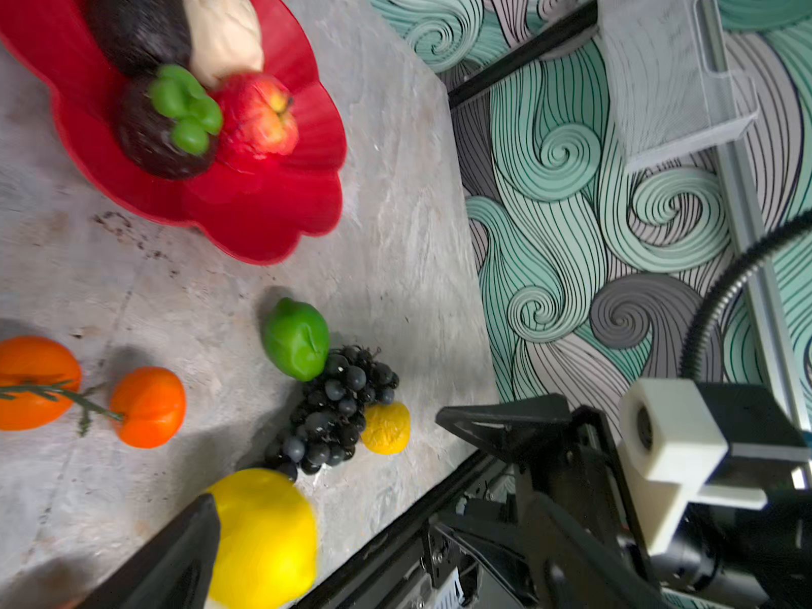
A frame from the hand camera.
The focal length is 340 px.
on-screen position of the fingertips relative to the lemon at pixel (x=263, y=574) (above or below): above
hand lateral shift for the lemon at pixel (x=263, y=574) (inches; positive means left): 2
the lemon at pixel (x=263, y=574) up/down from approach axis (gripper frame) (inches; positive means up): -4
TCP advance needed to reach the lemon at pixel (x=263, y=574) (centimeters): 4
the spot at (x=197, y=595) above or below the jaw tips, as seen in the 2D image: below
